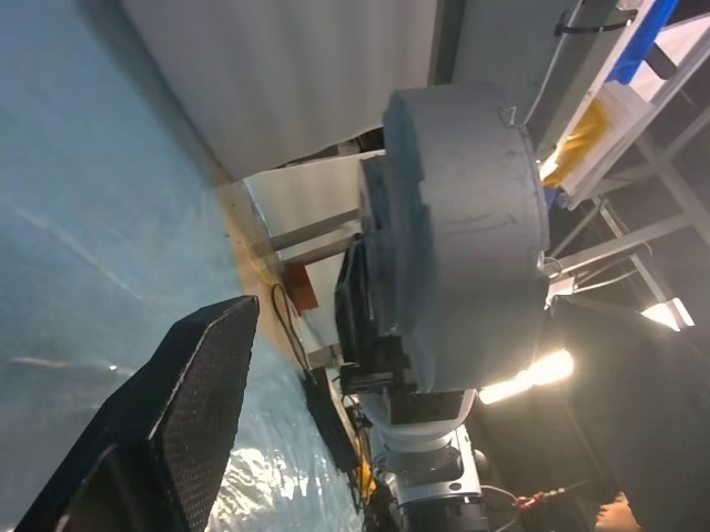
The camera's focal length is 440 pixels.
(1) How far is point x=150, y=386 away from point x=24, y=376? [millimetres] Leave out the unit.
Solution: 136
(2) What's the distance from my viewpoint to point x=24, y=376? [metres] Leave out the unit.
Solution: 0.161
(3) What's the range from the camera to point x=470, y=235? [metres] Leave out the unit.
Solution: 0.092
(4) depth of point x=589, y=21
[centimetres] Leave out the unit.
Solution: 34.0
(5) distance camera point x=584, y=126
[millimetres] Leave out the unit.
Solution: 563
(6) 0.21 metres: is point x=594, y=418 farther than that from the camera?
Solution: No.
